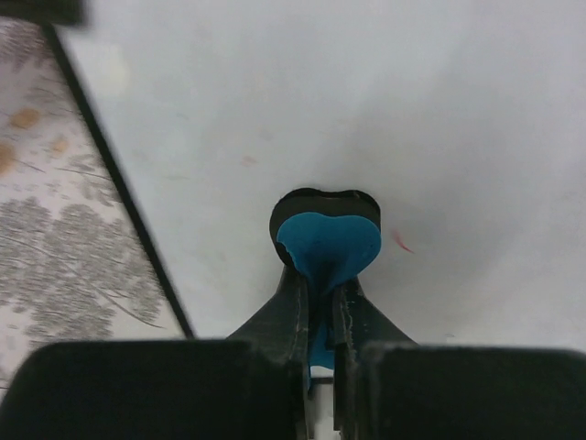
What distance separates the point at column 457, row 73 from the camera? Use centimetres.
11.0

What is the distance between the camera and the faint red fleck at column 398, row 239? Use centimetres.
14.4

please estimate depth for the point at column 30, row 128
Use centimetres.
32.3

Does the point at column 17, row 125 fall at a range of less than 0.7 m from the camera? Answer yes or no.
Yes.

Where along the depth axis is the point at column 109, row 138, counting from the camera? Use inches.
5.3

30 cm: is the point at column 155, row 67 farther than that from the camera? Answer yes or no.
No.

